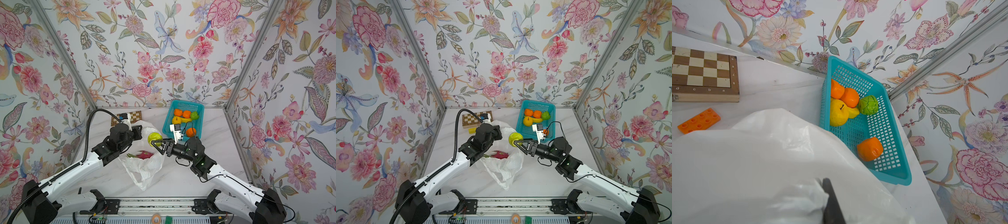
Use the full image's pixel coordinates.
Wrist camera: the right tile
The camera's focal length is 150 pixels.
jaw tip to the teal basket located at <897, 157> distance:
40 cm
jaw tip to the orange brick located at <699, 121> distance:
32 cm
